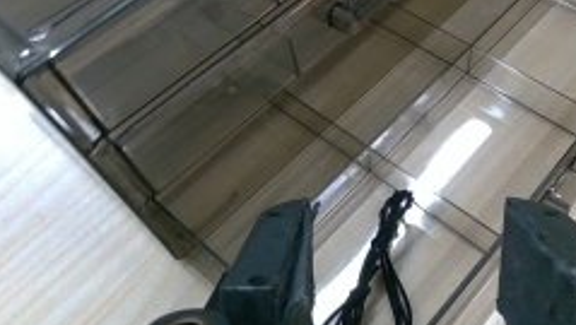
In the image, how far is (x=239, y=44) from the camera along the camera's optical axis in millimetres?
186

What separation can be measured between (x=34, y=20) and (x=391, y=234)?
0.439ft

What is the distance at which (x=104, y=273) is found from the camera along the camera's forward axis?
0.224 meters

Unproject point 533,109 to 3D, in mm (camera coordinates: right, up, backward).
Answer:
(111, 24, -226)

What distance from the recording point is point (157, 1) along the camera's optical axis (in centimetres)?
15.9

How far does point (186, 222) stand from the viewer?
22.8 centimetres

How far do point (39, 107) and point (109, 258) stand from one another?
93 mm

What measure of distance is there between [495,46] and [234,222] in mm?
152

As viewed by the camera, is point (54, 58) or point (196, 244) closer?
point (54, 58)

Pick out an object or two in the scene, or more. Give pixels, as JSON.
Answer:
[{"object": "thin black cord", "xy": [374, 287]}]

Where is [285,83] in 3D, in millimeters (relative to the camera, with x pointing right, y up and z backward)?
(0, 31, -212)

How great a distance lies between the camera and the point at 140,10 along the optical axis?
0.157 metres

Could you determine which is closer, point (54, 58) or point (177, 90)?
point (54, 58)

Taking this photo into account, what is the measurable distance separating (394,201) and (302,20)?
77mm

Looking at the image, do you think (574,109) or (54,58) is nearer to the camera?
(54,58)

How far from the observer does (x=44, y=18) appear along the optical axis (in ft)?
0.517

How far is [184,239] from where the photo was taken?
22.2cm

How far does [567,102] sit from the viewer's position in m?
0.224
